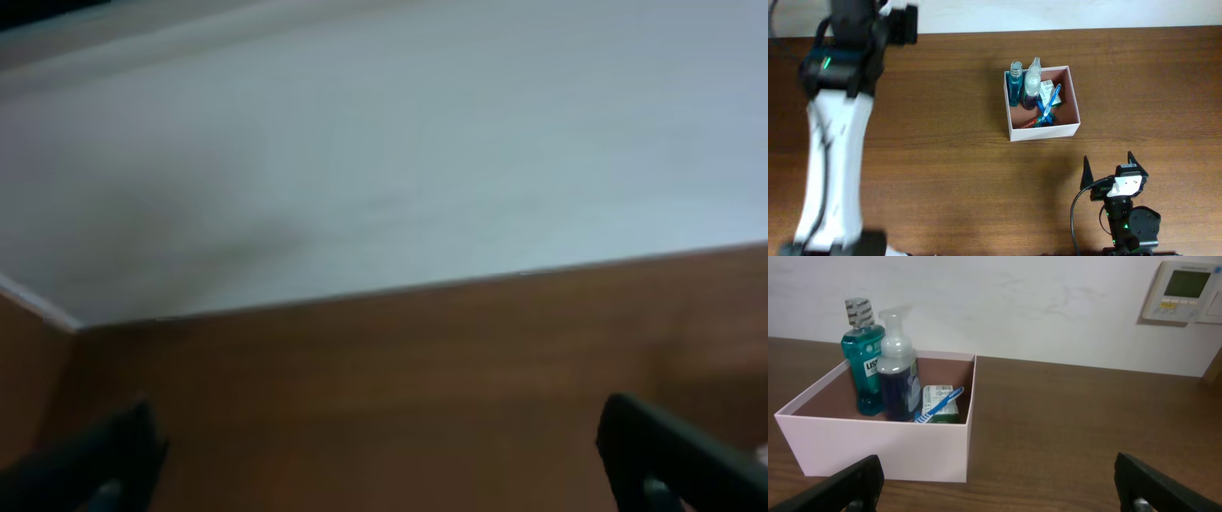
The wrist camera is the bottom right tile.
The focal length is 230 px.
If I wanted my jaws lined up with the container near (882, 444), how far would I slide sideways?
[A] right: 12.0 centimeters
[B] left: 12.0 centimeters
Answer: B
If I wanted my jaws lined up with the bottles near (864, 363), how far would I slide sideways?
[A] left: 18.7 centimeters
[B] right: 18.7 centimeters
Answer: A
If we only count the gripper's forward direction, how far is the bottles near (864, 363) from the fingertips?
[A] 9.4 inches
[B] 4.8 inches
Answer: A
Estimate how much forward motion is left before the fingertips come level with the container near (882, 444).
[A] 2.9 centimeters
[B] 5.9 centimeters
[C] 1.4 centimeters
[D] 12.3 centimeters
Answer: D
